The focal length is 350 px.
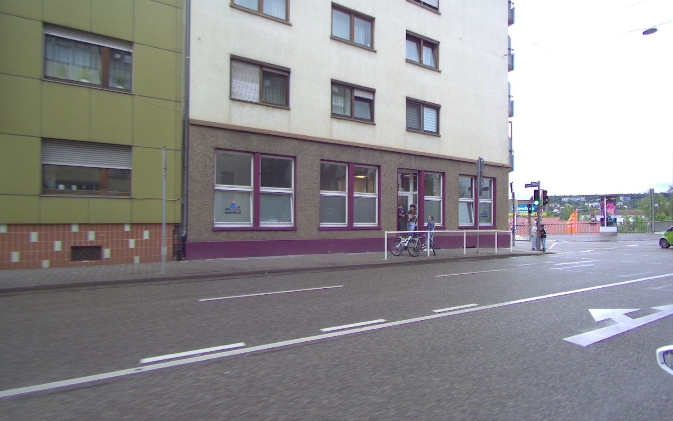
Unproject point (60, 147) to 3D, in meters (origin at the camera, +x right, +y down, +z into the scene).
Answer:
(-7.86, -1.77, 9.74)

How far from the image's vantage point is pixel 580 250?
1723 centimetres

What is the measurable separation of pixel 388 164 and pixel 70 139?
37.4 feet

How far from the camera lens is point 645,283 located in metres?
7.95

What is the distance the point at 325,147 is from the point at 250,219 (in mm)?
4066

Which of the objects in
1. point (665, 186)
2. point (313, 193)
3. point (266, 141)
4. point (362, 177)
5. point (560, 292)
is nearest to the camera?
point (560, 292)

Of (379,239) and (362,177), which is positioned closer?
(379,239)

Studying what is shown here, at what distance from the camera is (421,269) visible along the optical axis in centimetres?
1009

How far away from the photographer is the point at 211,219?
11782 millimetres

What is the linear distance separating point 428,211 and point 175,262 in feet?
38.1

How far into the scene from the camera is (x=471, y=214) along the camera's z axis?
61.4ft

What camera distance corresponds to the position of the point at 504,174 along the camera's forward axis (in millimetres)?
19870

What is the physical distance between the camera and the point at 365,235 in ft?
48.8

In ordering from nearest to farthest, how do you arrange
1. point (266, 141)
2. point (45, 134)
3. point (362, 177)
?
point (45, 134), point (266, 141), point (362, 177)

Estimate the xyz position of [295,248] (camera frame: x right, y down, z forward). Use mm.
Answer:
(-1651, 1294, 13149)

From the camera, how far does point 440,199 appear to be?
1742cm

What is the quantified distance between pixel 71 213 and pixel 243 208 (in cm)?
494

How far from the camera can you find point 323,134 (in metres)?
13.9

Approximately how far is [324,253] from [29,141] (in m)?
9.17

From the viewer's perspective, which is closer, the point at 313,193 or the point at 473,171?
the point at 313,193

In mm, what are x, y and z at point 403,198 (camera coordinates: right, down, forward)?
(3223, -717, 17281)

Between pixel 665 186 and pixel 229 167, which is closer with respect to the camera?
pixel 229 167

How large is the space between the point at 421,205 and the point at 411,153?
7.94 feet
